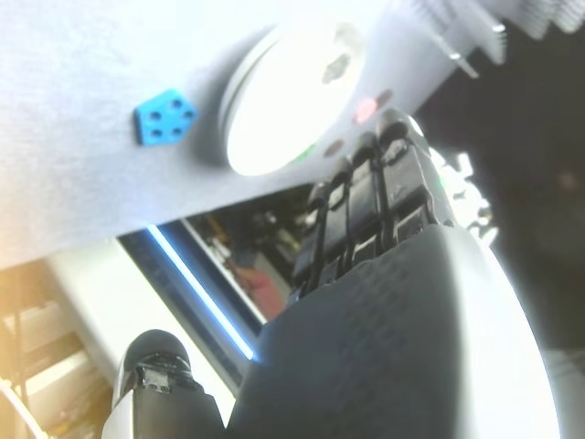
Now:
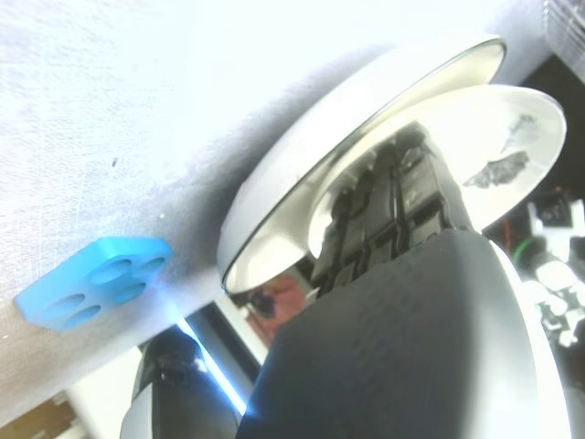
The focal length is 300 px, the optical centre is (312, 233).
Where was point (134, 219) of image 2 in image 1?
[187, 80]
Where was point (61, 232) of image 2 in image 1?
[165, 73]
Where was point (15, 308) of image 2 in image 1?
[134, 113]
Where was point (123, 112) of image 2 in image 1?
[199, 23]
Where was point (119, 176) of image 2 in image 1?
[190, 52]
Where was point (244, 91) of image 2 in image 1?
[237, 25]
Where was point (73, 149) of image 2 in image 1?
[182, 33]
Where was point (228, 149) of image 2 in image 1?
[227, 54]
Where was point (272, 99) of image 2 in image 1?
[247, 32]
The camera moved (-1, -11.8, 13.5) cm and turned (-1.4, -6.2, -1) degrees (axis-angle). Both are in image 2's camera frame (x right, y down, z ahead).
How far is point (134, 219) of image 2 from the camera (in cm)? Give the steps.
Match in image 1: (187, 80)
Lens distortion: small
With the camera's turn undone = (187, 80) rotated by (1.4, 6.2, 1) degrees = (225, 75)
Disparity in y = 75 - 219 = -144 px
Pixels from centre = 75 - 233 = -158 px
Depth = (focal length · move down - pixels from centre · move ahead) / disparity = (300 · (-11.8) - (-158) · 13.5) / (-144) = (-3540 - (-2133)) / (-144) = -1407 / (-144) = 9.8 cm
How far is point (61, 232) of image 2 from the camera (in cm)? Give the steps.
Match in image 1: (165, 73)
Lens distortion: small
With the camera's turn undone = (165, 73) rotated by (1.4, 6.2, 1) degrees = (204, 69)
Disparity in y = 69 - 232 = -163 px
Pixels from centre = 69 - 233 = -164 px
Depth = (focal length · move down - pixels from centre · move ahead) / disparity = (300 · (-11.8) - (-164) · 13.5) / (-163) = (-3540 - (-2214)) / (-163) = -1326 / (-163) = 8.1 cm
